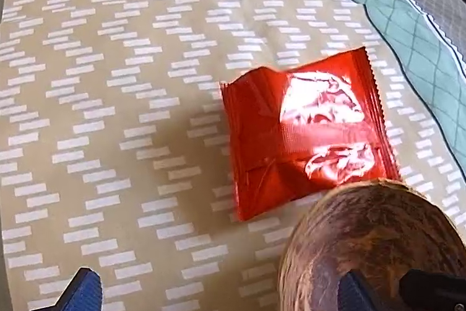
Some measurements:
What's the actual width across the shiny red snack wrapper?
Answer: 5.9 cm
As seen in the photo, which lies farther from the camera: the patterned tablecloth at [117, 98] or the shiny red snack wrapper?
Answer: the patterned tablecloth
